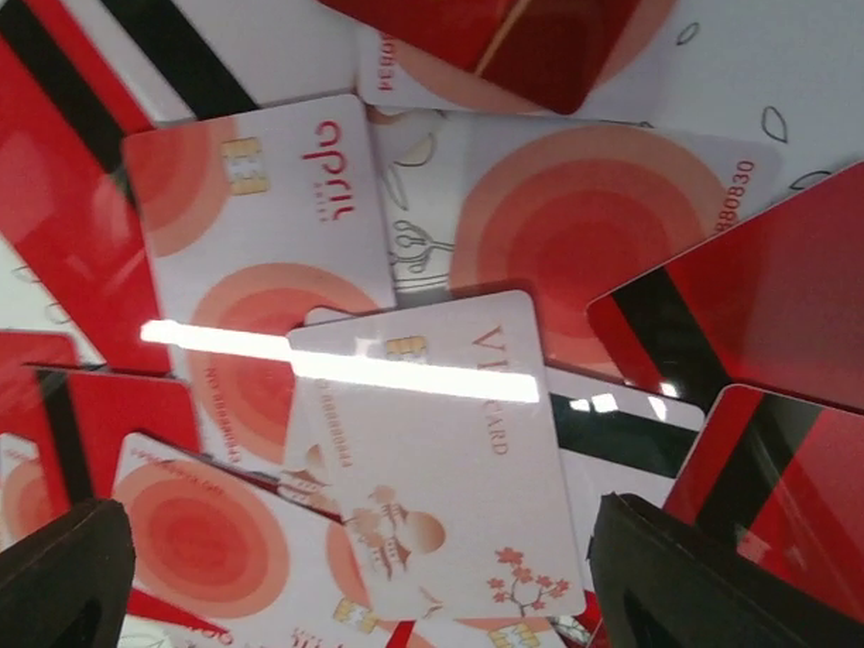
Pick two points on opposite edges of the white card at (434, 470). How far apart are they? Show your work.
Physical size ≈ 5.5 cm
Edges: (333, 489), (556, 449)
Size in pixels = sqrt((556 - 333)^2 + (489 - 449)^2) = 227 px
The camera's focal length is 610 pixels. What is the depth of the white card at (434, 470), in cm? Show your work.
Distance = focal length * physical size / size in pixels = 610 * 5.5 / 227 = 14.8 cm
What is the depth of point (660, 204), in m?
0.112
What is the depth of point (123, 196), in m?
0.138
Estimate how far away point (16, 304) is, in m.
0.158
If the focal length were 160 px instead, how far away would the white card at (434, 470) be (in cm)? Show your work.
Distance = focal length * physical size / size in pixels = 160 * 5.5 / 227 = 3.9 cm
